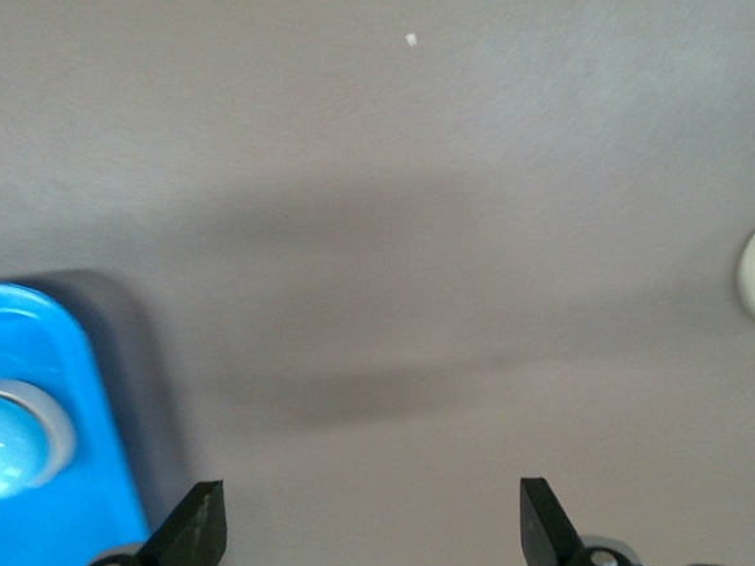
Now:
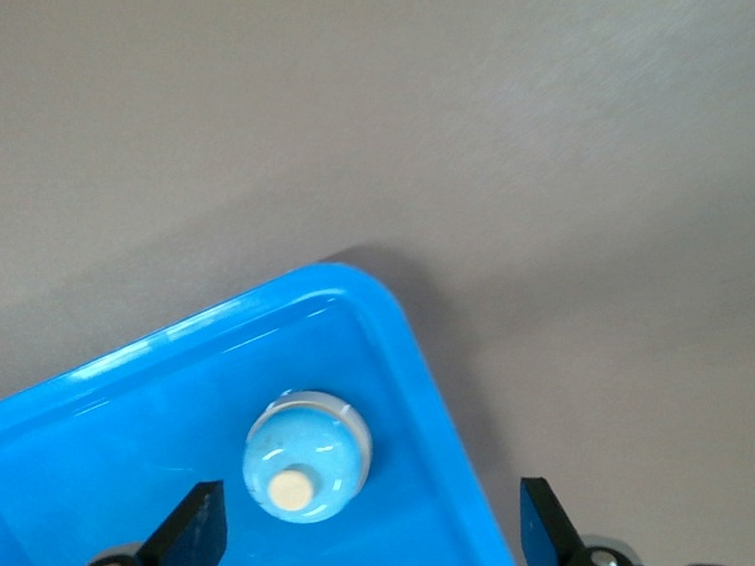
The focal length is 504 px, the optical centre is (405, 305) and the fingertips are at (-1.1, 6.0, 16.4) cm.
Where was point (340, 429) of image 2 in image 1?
[27, 424]
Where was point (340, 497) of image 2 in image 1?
[20, 482]
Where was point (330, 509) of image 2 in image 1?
[8, 492]
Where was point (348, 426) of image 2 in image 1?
[41, 421]
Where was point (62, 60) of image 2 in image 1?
out of view
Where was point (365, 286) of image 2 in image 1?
[53, 313]
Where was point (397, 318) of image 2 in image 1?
[81, 347]
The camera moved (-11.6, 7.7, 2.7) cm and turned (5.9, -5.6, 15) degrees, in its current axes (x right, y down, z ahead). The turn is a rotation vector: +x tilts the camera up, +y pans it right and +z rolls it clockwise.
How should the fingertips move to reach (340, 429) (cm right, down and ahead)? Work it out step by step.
Match in image 1: (27, 424)
Lens distortion: small
Without the rotation = (27, 424) rotated by (-5.9, 5.6, -15) degrees = (134, 557)
Disparity in x = 134 - 340 = -206 px
Pixels from centre = 134 - 405 = -271 px
Depth = (focal length · move right - pixels from centre · move ahead) / disparity = (504 · (-11.6) - (-271) · 2.7) / (-206) = (-5846.4 - (-731.7)) / (-206) = -5114.7 / (-206) = 24.8 cm
Right of the camera = (x - centre x) · depth / focal length = (340 - 405) · 24.8 / 504 = -3.2 cm
Down from the camera = (y - centre y) · depth / focal length = (429 - 305) · 24.8 / 504 = 6.1 cm
Offset = (right, down, depth) - fingertips = (-3.2, 6.1, 24.8) - (-1.1, 6.0, 16.4) = (-2.1, 0.1, 8.4) cm
Between the fingers? no
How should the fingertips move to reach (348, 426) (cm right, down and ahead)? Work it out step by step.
Match in image 1: (41, 421)
Lens distortion: small
Without the rotation = (41, 421) rotated by (-5.9, 5.6, -15) degrees = (146, 551)
Disparity in x = 146 - 348 = -202 px
Pixels from centre = 146 - 405 = -259 px
Depth = (focal length · move right - pixels from centre · move ahead) / disparity = (504 · (-11.6) - (-259) · 2.7) / (-202) = (-5846.4 - (-699.3)) / (-202) = -5147.1 / (-202) = 25.5 cm
Right of the camera = (x - centre x) · depth / focal length = (348 - 405) · 25.5 / 504 = -2.9 cm
Down from the camera = (y - centre y) · depth / focal length = (426 - 305) · 25.5 / 504 = 6.1 cm
Offset = (right, down, depth) - fingertips = (-2.9, 6.1, 25.5) - (-1.1, 6.0, 16.4) = (-1.8, 0.1, 9.1) cm
Between the fingers? no
